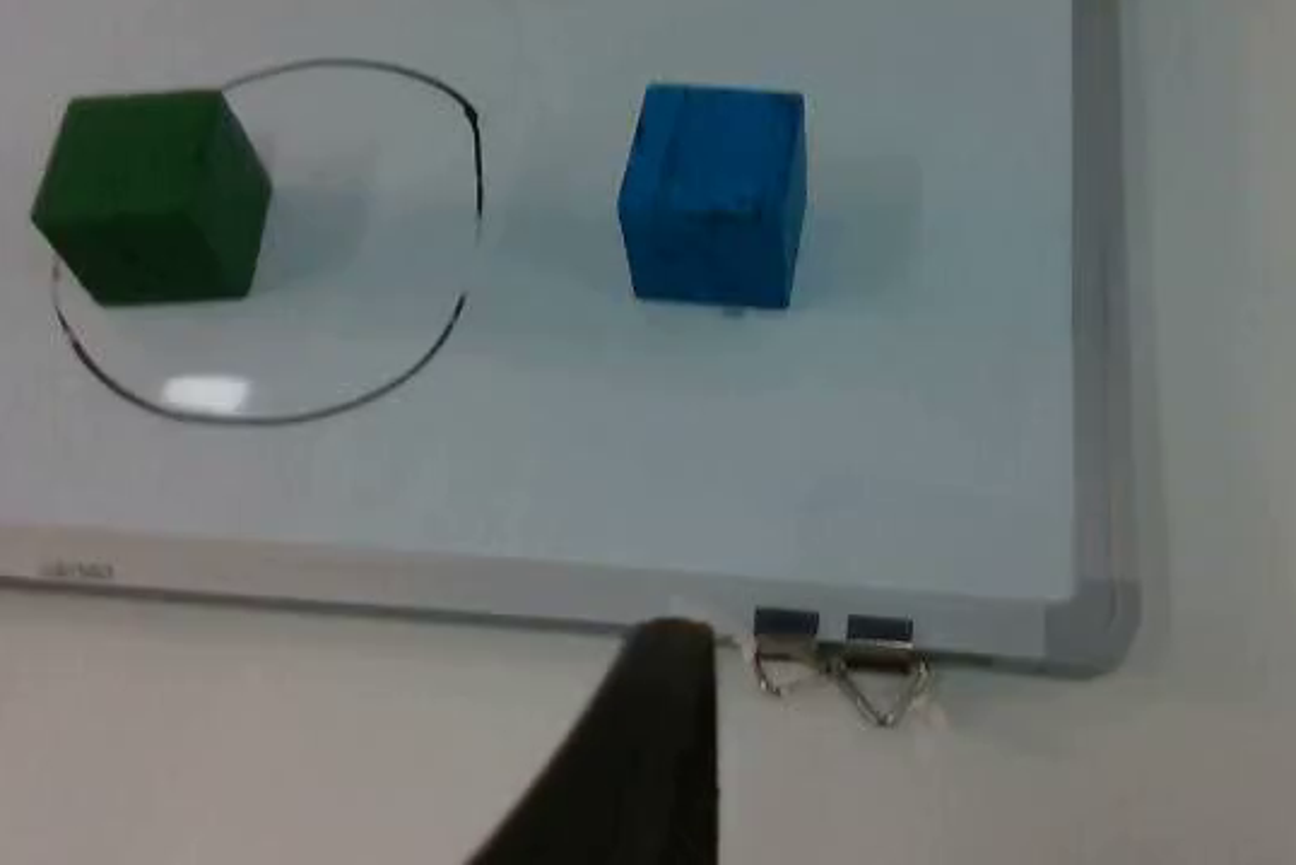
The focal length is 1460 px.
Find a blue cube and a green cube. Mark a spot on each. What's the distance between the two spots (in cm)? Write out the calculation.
Blue cube: at (716, 184), depth ≈ 41.7 cm
Green cube: at (152, 191), depth ≈ 43.1 cm
Offset across the image ≈ 16.4 cm
Depth offset = 43.1 − 41.7 = 1.4 cm
Distance = √(offset across the image² + depth offset²) = √(16.4² + 1.4²) = 16.5 cm
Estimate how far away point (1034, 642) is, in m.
0.383
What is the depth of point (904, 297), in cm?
45.0
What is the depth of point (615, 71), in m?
0.518
